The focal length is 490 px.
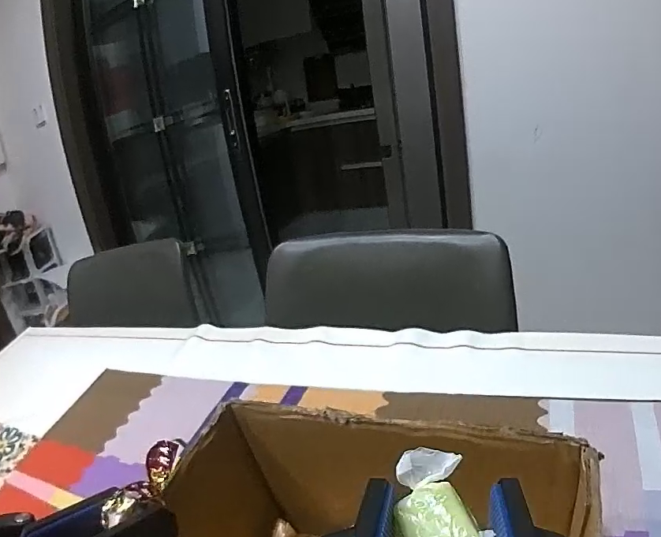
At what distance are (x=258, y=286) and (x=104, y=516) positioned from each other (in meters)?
1.74

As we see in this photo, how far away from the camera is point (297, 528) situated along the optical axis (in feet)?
1.15

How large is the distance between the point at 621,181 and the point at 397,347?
895mm

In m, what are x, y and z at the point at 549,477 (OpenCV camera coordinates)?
(0.118, 0.113, 0.229)

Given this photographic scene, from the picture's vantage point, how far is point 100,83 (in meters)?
1.75

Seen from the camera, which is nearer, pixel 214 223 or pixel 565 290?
pixel 565 290

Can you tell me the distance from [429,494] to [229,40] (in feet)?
5.30

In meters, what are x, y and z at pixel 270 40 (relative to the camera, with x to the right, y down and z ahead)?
(-0.539, -1.761, 3.467)

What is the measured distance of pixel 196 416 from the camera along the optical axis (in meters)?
0.57

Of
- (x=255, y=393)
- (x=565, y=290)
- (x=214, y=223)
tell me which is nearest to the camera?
(x=255, y=393)

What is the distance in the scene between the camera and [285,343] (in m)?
0.69

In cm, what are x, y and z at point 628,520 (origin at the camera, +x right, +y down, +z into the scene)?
(23.1, 19.6, 29.3)

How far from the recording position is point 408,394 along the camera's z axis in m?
0.52

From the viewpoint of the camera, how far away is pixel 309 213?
12.081ft

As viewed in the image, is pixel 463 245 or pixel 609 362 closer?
pixel 609 362

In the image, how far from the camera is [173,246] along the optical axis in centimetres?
92.8

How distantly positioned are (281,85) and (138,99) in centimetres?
225.3

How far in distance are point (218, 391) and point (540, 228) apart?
1.00 metres

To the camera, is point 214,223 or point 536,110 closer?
point 536,110

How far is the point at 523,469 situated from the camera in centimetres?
23.4

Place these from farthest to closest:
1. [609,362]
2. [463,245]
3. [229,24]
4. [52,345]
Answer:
[229,24], [52,345], [463,245], [609,362]

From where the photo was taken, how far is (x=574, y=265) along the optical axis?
49.22 inches

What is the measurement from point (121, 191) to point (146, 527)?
2.02 m
